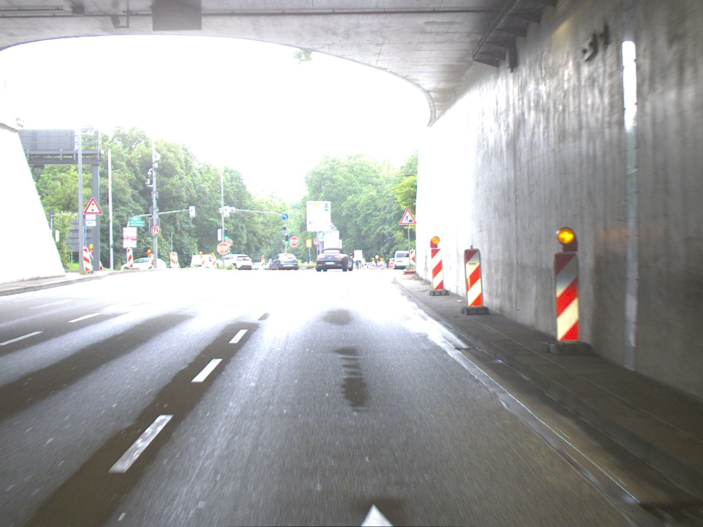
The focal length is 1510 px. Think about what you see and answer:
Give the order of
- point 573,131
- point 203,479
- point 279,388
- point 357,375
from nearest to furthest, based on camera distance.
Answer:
point 203,479
point 279,388
point 357,375
point 573,131

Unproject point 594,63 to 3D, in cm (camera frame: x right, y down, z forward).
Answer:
(287, -236, 1784)

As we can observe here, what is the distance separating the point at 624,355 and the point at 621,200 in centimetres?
167

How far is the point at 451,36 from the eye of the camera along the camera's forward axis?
90.0 ft

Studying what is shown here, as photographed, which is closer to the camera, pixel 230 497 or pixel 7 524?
pixel 7 524

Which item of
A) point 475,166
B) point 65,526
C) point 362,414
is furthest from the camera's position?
point 475,166

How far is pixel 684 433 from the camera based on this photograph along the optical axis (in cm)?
1028

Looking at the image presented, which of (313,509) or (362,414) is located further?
(362,414)

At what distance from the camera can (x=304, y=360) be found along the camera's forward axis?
1805cm

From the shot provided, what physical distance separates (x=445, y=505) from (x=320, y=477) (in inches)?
47.6

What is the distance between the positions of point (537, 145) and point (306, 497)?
15072 millimetres

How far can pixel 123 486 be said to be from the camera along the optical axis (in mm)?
9089

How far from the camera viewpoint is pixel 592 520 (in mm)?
8142

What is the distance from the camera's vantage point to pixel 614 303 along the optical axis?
17.0 m

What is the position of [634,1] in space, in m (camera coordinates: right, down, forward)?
(2.90, -2.67, 15.46)

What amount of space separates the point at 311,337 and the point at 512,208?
6.24 m

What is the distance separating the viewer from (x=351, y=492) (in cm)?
888

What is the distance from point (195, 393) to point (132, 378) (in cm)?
161

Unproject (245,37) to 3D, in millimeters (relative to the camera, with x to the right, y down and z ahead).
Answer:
(-1909, -4060, 27172)

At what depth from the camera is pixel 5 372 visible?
16643mm

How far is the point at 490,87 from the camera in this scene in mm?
31094

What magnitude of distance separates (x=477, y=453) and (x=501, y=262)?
18.9 meters

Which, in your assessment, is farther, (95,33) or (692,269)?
(95,33)
